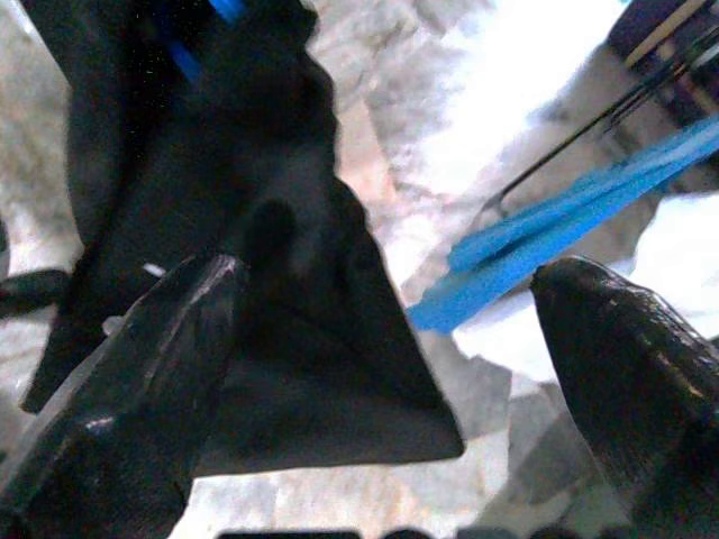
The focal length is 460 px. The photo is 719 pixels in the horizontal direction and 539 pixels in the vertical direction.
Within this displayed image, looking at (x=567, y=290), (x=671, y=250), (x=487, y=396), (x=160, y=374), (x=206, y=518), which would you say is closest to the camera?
(x=160, y=374)

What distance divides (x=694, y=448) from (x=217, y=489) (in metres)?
0.860

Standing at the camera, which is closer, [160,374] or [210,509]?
[160,374]

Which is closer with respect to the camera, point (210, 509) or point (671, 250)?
point (671, 250)

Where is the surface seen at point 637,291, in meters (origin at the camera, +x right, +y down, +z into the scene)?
(0.047, 0.005, 0.077)

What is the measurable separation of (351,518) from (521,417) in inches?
17.66

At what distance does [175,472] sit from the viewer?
6.8 centimetres

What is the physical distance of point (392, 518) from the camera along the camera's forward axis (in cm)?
86.1

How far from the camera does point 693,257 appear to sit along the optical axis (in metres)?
0.509

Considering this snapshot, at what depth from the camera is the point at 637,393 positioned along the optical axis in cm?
6.7

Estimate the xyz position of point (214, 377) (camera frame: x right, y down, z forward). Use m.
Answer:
(-0.026, 0.020, 0.079)

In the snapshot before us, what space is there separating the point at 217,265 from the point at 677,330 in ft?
0.257

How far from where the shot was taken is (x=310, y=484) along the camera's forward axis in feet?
2.728

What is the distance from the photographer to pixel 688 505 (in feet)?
0.203

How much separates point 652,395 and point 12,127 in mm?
1126

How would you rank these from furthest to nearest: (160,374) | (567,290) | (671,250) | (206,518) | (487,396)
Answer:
(487,396) > (206,518) > (671,250) > (567,290) > (160,374)

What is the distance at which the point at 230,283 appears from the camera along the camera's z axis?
89mm

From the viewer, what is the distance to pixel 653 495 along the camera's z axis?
0.065 meters

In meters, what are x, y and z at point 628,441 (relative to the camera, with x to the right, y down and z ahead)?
(0.041, 0.028, 0.070)

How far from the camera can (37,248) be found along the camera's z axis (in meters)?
0.818

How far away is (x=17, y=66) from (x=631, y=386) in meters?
1.204

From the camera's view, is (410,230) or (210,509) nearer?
(210,509)
